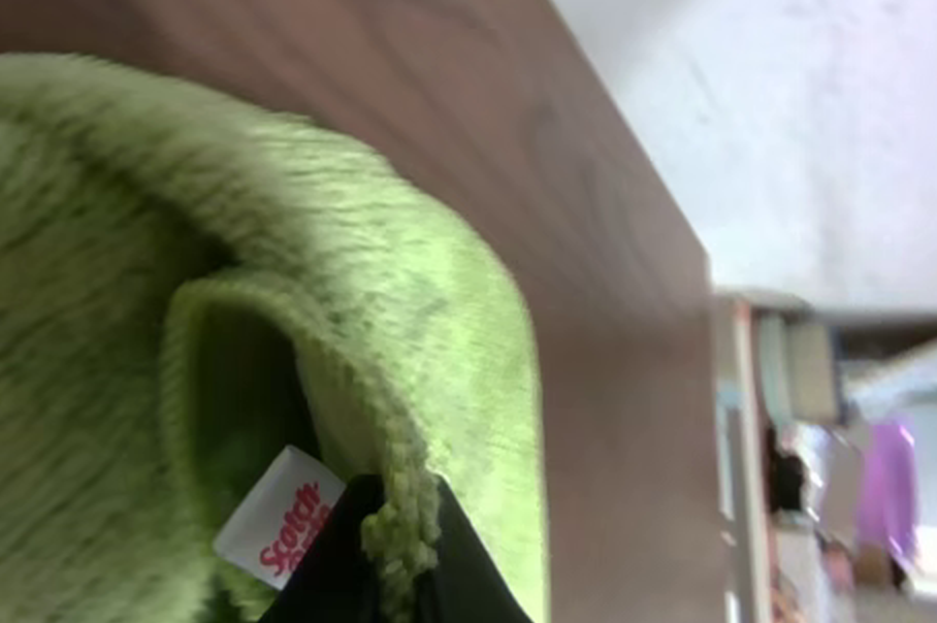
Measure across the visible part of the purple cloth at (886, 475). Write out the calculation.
Actual span ≈ 25.7 cm
Opposite edges: (886, 421), (886, 547)
Span in the image = 547 - 421 = 126 px
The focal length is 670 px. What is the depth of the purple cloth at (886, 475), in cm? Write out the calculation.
Depth = focal length * actual span / span in the image = 670 * 25.7 / 126 = 136.7 cm
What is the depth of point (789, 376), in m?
1.06
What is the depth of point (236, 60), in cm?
15.4
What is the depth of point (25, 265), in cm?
9.2
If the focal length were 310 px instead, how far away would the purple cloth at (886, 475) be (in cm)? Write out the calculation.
Depth = focal length * actual span / span in the image = 310 * 25.7 / 126 = 63.2 cm
